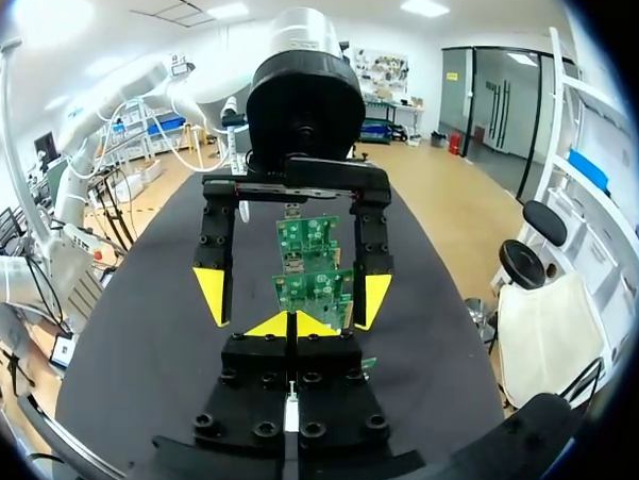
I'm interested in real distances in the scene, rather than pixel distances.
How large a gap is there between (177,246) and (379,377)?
443 mm

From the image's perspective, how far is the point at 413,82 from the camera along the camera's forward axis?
3160 mm

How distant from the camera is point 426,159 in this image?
3083 mm

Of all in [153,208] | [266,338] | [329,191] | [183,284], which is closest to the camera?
[266,338]

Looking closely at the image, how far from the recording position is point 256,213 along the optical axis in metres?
0.505

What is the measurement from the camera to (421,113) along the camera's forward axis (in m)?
3.571

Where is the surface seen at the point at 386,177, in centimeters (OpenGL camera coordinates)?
(4.9, 4.5, -15.5)

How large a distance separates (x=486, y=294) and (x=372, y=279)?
5.218ft

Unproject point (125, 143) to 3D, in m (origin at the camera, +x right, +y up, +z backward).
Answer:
(-2.754, 1.390, -2.099)

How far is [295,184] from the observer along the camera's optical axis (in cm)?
14.7

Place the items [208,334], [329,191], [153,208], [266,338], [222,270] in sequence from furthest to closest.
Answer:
1. [153,208]
2. [208,334]
3. [329,191]
4. [222,270]
5. [266,338]

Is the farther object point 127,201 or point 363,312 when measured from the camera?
point 127,201

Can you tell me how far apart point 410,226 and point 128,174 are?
4.097 metres

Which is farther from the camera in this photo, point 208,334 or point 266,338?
point 208,334

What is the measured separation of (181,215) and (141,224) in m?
1.917

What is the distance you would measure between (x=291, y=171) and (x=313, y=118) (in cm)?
4.5

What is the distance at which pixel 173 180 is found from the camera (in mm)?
2530

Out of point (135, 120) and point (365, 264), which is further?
point (135, 120)

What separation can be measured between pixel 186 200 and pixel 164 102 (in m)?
0.289

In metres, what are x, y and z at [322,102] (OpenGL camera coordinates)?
(0.003, 0.070, -0.100)

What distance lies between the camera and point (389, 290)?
33.9 cm

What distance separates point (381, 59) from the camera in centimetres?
286.1

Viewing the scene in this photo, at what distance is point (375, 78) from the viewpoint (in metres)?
3.095
